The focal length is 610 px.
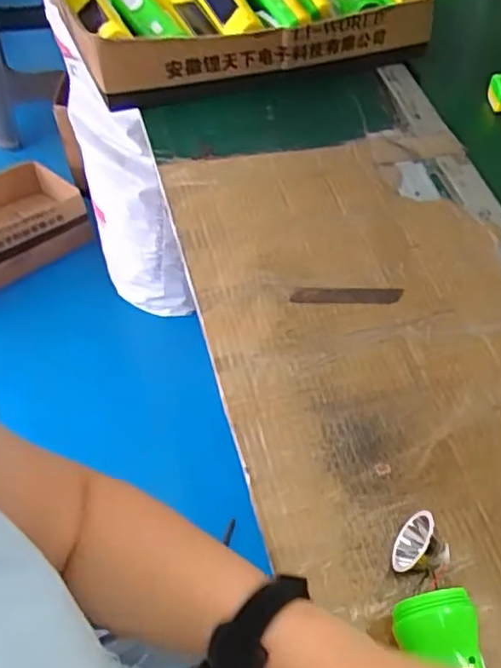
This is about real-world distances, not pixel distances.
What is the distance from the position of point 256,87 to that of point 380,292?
0.33 m

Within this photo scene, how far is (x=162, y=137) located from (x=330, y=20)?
9.00 inches

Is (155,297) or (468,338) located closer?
(468,338)

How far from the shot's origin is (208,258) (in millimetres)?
590

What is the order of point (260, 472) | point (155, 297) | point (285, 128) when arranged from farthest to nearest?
point (155, 297) > point (285, 128) > point (260, 472)

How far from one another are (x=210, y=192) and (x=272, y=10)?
0.24 meters

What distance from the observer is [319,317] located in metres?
0.54

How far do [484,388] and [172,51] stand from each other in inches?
18.49

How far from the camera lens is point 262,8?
0.73m

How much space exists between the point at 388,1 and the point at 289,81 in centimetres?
15.2

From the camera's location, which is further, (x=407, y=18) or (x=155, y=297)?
(x=155, y=297)

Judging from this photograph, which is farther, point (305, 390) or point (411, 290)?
point (411, 290)

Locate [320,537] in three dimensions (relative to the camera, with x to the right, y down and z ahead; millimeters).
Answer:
(50, 143, 411)

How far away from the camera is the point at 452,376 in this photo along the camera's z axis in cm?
49.7

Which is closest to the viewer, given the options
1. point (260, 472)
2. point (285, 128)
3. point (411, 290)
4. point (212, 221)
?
point (260, 472)

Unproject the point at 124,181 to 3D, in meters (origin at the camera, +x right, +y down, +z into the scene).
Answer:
(-0.228, -0.285, 1.307)

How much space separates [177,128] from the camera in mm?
700

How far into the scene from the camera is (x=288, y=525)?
420 millimetres

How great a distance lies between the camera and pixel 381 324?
0.54m

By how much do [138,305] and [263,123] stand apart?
813mm

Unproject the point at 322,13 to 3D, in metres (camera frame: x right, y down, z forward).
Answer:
(0.087, -0.345, 0.721)

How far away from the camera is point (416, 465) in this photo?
17.46 inches

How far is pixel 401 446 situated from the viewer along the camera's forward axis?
0.46 m
